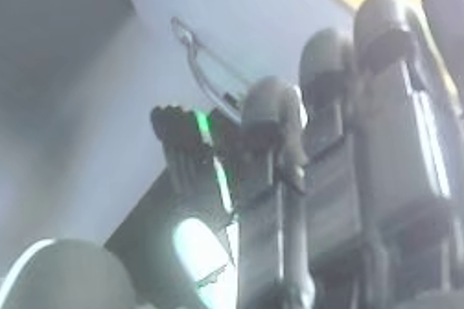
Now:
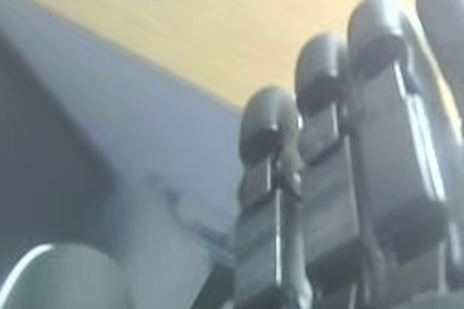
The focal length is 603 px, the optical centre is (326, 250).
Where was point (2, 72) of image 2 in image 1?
out of view
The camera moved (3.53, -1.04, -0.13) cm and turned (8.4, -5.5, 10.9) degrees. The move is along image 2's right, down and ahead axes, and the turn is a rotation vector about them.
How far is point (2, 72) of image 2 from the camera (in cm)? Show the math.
Match in image 1: out of view, so can't triangulate
Depth by eye ≈ 35.4 cm
